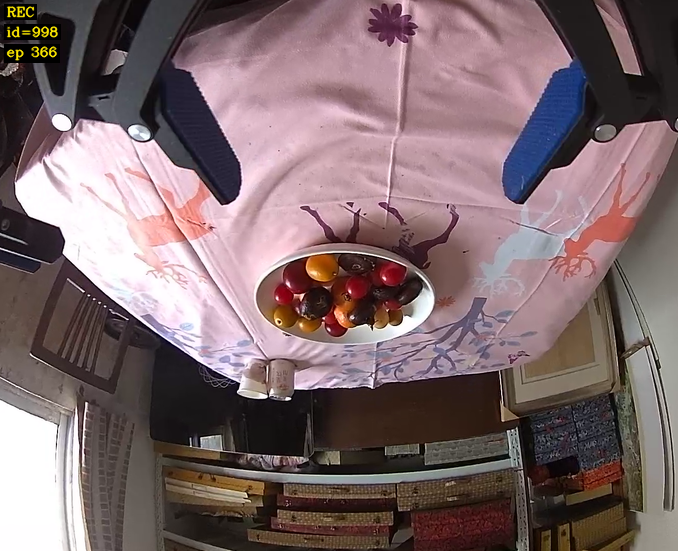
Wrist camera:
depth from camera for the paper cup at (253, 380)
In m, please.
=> 0.717
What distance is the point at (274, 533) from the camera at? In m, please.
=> 1.216
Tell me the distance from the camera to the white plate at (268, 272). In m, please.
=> 0.395
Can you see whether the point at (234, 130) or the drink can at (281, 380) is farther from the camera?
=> drink can at (281, 380)
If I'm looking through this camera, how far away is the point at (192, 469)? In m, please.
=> 1.392
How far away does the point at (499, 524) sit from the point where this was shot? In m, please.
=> 0.907
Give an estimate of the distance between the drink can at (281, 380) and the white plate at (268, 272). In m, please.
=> 0.411
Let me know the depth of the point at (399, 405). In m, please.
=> 1.358
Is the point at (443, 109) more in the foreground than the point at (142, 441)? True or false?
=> True
